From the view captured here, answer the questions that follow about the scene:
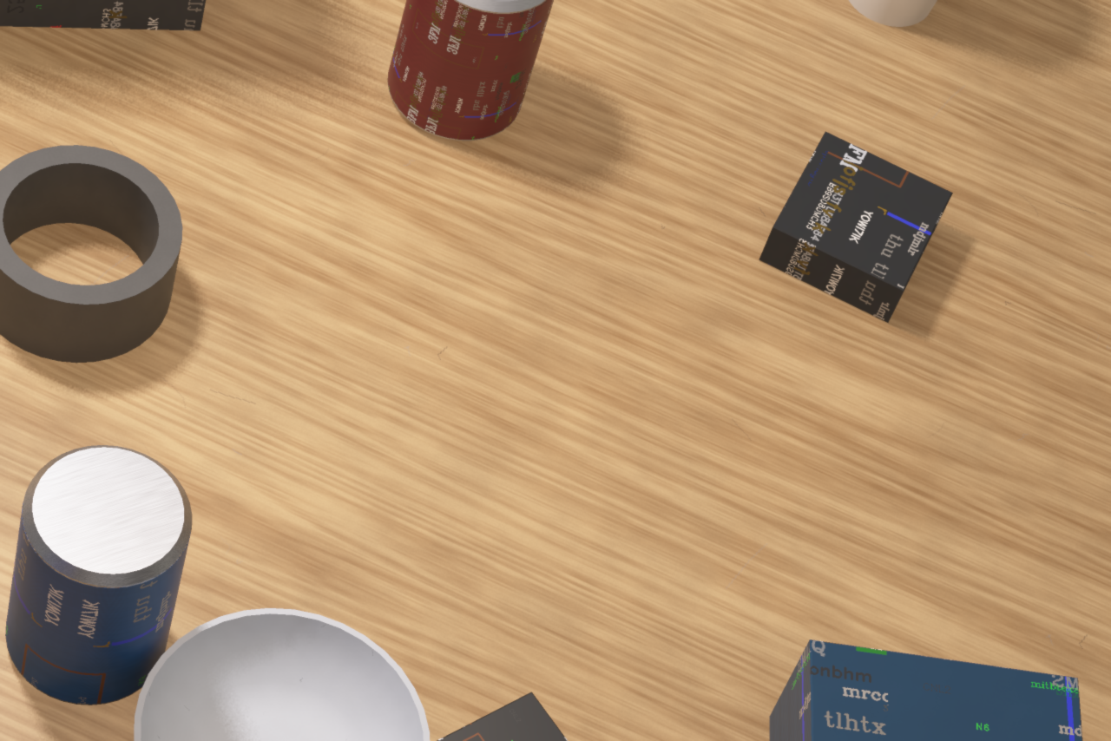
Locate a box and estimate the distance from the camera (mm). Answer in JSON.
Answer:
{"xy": [855, 226], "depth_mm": 1690}

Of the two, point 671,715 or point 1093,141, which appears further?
point 1093,141

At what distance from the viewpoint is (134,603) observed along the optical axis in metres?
1.39

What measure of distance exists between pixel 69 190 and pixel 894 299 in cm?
43.2

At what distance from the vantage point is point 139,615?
1404 millimetres

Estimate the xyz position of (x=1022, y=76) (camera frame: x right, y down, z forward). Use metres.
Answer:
(0.267, -0.168, 1.825)

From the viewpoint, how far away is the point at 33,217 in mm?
1605

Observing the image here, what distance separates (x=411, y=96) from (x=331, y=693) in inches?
14.31

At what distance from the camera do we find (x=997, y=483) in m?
1.65

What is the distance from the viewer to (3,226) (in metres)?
1.55

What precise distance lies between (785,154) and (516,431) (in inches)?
10.07

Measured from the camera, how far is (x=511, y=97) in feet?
5.54

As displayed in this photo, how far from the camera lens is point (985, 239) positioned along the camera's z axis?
1745 mm

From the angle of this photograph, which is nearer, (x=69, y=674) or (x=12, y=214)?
(x=69, y=674)

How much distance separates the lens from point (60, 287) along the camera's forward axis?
153.6 cm

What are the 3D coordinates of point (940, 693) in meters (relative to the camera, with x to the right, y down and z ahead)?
(0.177, 0.149, 1.473)

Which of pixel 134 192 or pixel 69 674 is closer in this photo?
pixel 69 674

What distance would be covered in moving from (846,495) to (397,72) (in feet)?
1.08
